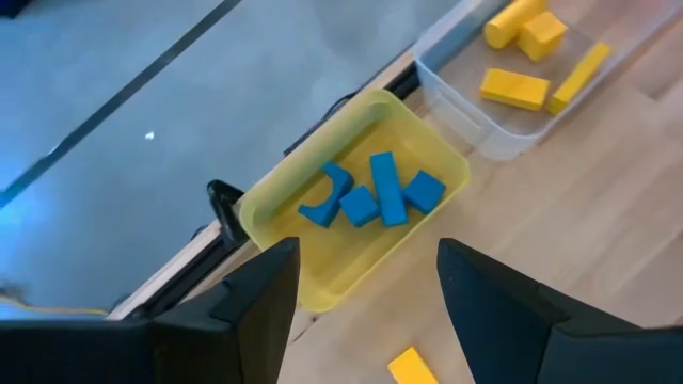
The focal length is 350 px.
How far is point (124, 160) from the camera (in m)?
1.512
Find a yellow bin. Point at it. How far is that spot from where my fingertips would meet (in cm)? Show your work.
Where the fingertips would meet: at (375, 255), depth ~ 11.0 cm
Yellow bin: at (320, 257), depth ~ 36.1 cm
Forward = object depth - fingertip depth = 36.1 - 11.0 = 25.1 cm
Right of the fingertips ~ -3.4 cm
Down from the fingertips ~ 4.6 cm
Straight-line distance = sqrt(forward**2 + right**2 + down**2) = sqrt(25.1**2 + (-3.4)**2 + 4.6**2) = 25.7 cm
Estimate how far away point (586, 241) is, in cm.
31.6
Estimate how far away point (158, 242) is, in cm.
137.5
